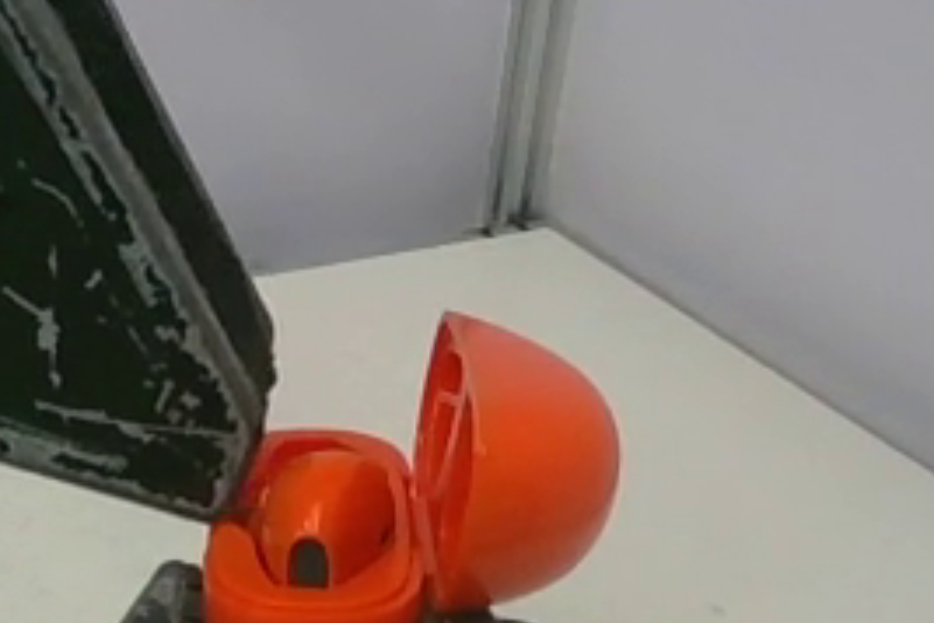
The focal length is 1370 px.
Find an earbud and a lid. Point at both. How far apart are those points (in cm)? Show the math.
Earbud: at (320, 526), depth: about 12.6 cm
Lid: at (515, 474), depth: about 11.8 cm
Difference across the image: about 1.8 cm
Depth difference = 12.6 - 11.8 = 0.8 cm
Total distance = sqrt(difference across the image^2 + depth difference^2) = sqrt(1.8^2 + 0.8^2) = 2.0 cm
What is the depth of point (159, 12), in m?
0.78
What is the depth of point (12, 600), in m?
0.54
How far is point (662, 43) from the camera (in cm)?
80.9
